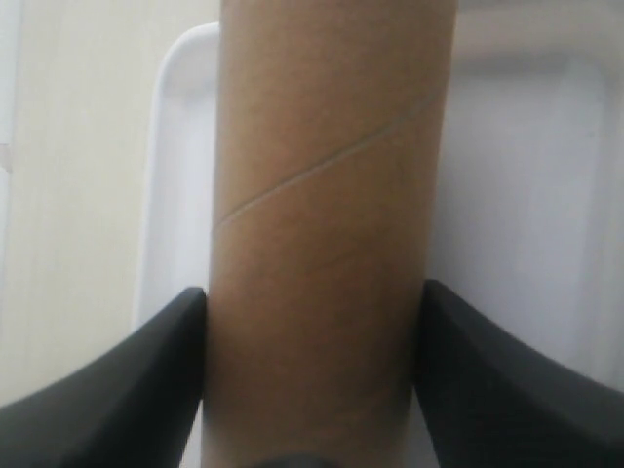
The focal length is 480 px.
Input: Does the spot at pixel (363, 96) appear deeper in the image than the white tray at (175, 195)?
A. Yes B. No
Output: B
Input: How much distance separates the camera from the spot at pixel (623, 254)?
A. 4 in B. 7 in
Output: A
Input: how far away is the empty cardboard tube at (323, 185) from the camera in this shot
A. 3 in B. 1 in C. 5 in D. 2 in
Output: A
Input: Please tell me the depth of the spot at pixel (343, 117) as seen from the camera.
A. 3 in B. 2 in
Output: A
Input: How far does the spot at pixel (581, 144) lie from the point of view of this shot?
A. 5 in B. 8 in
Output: A
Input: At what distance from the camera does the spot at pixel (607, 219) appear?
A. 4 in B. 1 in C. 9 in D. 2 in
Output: A
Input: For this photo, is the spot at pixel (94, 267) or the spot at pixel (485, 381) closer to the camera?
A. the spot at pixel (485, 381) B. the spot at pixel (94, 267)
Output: A
